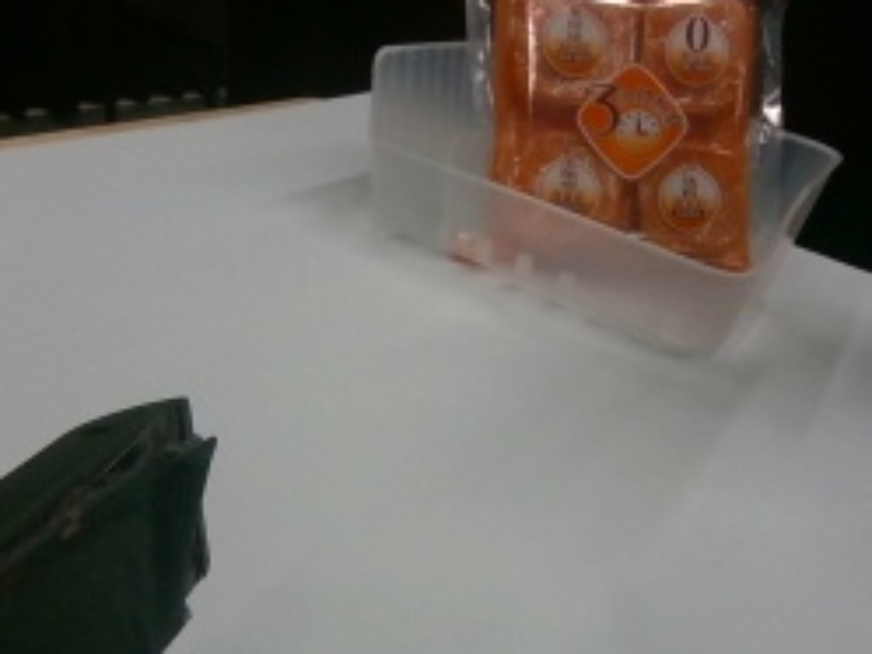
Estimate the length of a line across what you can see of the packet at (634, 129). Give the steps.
True span ≈ 15.0 cm
Edge pixels: (495, 129), (779, 129)
Span in the image = 779 - 495 = 284 px
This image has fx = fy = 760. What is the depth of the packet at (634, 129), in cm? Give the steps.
Distance = focal length · true span / span in the image = 760 · 15.0 / 284 = 40.1 cm
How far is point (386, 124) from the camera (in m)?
0.424
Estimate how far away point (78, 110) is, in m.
2.255
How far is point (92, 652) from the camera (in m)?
0.070
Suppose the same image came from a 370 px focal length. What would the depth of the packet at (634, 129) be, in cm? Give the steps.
Distance = focal length · true span / span in the image = 370 · 15.0 / 284 = 19.5 cm
